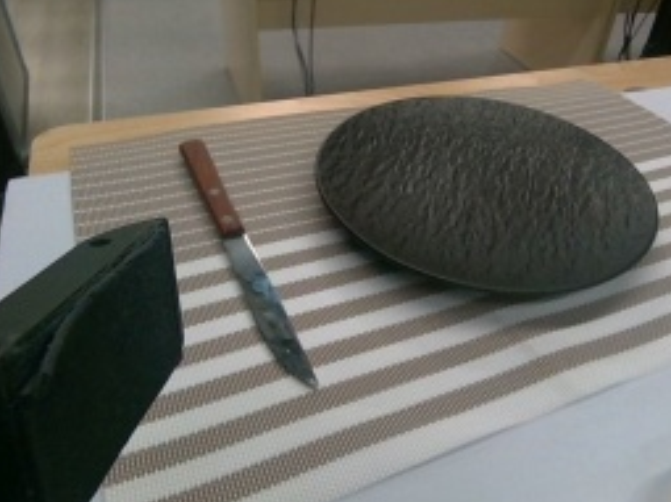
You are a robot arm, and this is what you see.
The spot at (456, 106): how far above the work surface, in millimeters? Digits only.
23
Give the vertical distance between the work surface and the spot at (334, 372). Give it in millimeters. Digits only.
0
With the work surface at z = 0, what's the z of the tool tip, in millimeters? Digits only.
142
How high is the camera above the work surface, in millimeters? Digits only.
212
